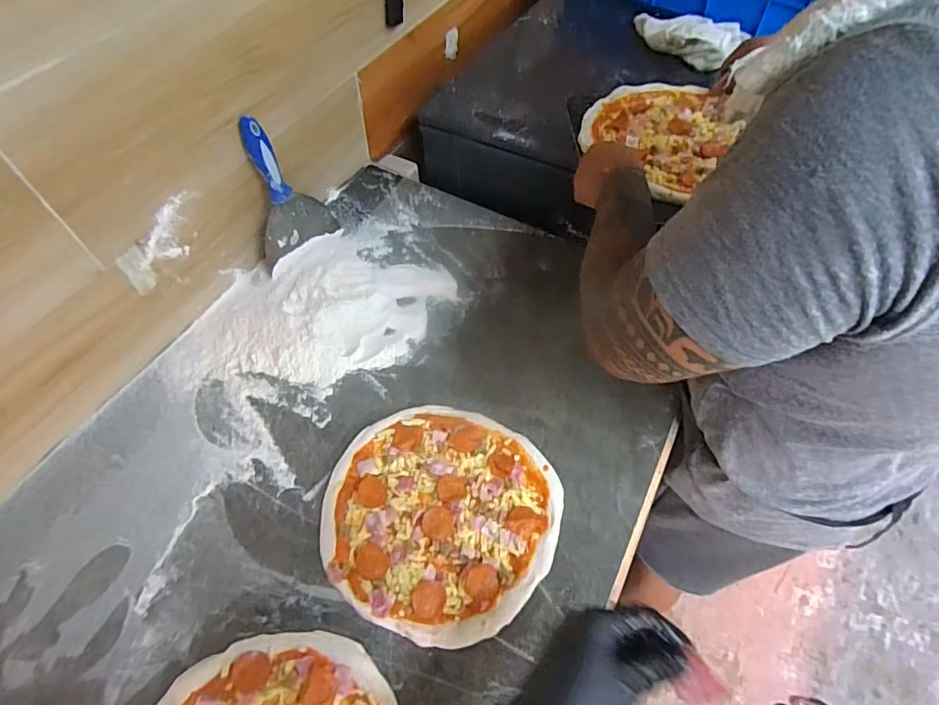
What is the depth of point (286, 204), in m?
0.738
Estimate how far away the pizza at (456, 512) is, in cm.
62.2
